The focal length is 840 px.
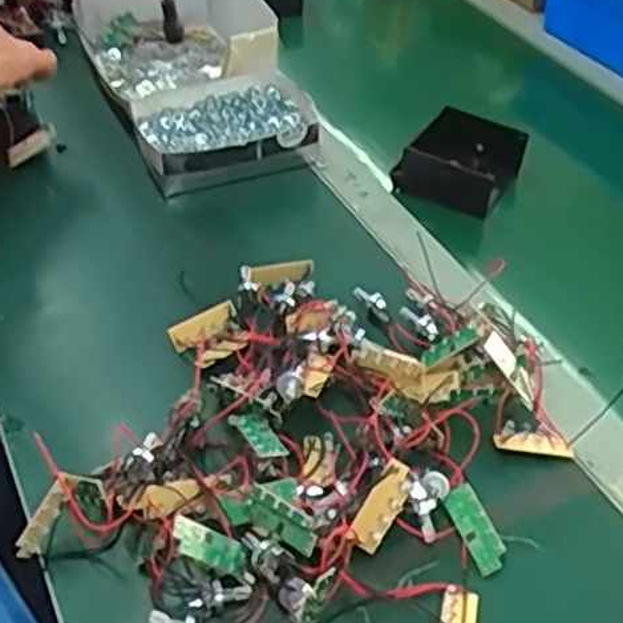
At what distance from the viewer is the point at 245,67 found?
77.2cm

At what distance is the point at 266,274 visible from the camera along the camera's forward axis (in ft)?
1.994

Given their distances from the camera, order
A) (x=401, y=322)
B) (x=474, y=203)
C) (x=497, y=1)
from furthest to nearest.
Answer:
(x=497, y=1), (x=474, y=203), (x=401, y=322)

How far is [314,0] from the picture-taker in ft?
4.594

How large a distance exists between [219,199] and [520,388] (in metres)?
0.326

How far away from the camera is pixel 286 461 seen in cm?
46.5

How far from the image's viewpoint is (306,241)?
712 millimetres

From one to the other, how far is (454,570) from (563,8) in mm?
691

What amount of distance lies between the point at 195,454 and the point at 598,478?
9.32 inches

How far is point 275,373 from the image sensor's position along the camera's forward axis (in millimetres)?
508

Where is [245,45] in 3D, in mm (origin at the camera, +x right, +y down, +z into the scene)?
(-60, -239, 760)

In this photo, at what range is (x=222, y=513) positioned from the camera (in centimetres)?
44.4

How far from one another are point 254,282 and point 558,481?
0.807 ft

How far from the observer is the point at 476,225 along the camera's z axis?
713 mm

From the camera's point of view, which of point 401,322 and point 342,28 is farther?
point 342,28

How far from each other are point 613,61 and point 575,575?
0.615 metres

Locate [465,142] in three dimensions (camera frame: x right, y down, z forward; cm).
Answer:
(13.8, -15.1, 75.0)

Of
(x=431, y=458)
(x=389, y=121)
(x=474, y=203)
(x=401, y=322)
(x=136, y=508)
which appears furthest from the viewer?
(x=389, y=121)

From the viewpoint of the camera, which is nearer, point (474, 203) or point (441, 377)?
point (441, 377)

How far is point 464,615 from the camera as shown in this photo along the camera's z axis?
42.2 centimetres

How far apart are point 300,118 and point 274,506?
0.408 meters

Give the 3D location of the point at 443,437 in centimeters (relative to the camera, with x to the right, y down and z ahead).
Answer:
(7.8, 7.5, 50.1)

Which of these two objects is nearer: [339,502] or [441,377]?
[339,502]
